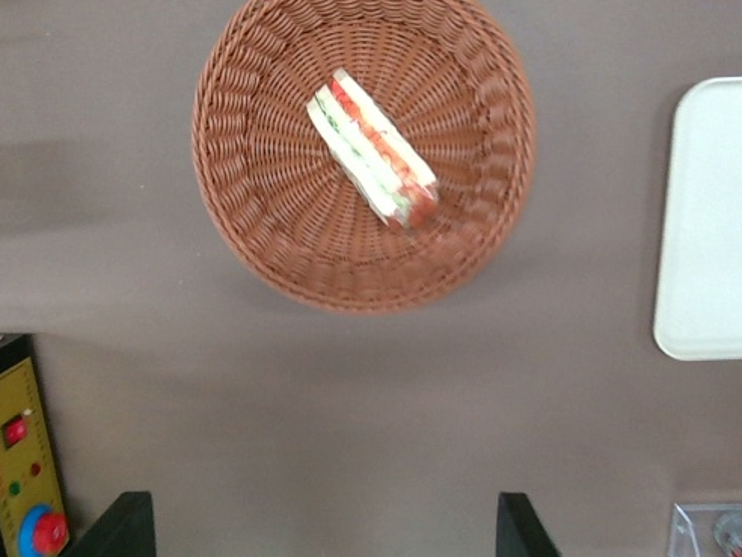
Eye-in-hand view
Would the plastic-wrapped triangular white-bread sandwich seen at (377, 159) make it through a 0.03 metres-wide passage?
No
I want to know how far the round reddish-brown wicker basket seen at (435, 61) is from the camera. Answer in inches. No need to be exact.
20
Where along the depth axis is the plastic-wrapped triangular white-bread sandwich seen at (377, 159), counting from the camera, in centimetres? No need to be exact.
46
